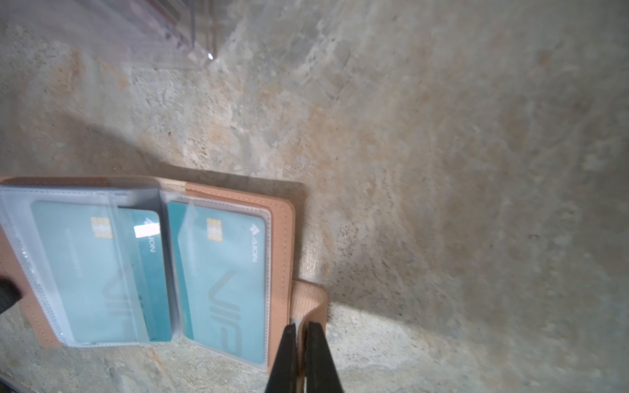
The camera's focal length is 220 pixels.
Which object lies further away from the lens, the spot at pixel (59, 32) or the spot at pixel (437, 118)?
the spot at pixel (59, 32)

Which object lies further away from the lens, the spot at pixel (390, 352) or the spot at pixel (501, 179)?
the spot at pixel (390, 352)

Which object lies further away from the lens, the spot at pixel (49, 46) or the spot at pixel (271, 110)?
the spot at pixel (49, 46)

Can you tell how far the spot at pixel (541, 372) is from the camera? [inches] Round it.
4 inches

